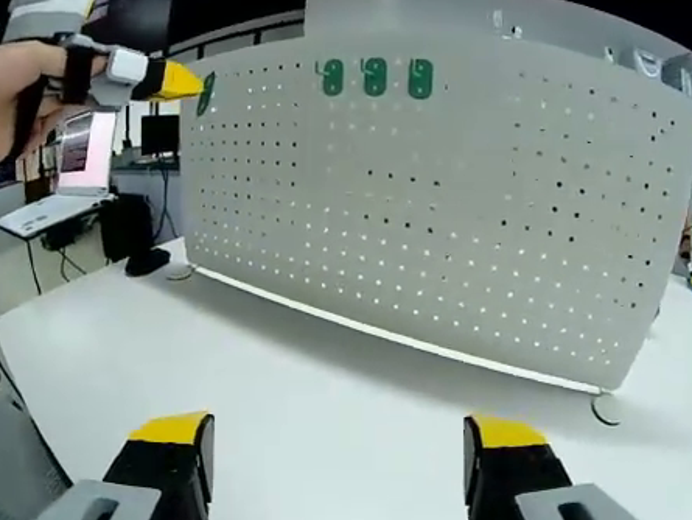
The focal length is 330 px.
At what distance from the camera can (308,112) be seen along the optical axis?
369mm

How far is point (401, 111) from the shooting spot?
0.322 meters

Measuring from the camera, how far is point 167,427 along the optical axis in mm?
85

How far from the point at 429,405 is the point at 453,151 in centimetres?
26.1

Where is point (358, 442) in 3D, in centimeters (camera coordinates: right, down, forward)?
(1.2, 16.3, 26.1)

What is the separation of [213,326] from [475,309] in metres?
0.332

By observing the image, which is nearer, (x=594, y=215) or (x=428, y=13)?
(x=594, y=215)

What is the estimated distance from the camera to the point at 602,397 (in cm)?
29.6

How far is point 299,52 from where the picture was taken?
1.131ft

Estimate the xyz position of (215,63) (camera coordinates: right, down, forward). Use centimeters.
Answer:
(-19.4, -29.8, 40.3)

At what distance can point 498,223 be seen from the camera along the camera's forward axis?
0.314 meters

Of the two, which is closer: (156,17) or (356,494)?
(356,494)

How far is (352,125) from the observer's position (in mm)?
351

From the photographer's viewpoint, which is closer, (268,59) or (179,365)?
(179,365)

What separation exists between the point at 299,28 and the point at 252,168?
3.791 m

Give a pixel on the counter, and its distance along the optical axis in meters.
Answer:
[361,410], 0.299 meters

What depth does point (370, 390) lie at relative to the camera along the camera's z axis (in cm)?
32.9

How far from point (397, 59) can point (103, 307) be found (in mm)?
534
